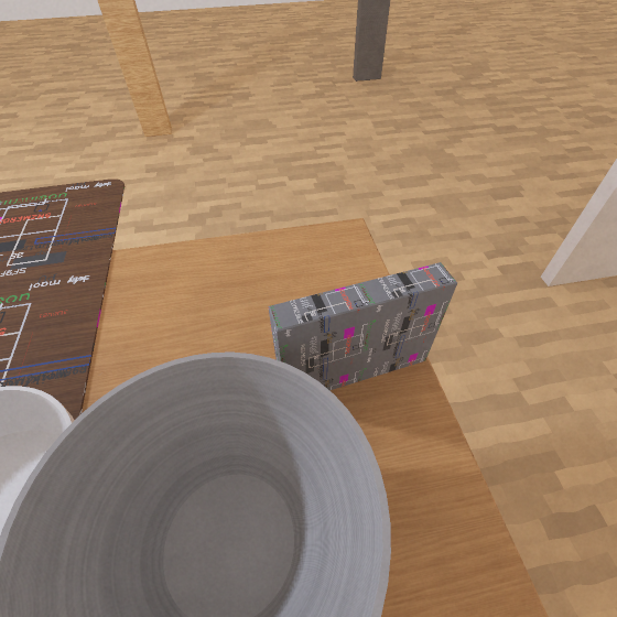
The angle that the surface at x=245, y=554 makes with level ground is 0 degrees.
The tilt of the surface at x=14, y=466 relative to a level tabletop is 0 degrees.
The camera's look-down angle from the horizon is 50 degrees.
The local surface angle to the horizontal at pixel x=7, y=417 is 60 degrees.
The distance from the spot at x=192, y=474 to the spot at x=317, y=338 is 11.1 cm.
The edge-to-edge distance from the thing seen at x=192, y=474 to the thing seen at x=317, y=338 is 1.1 cm.
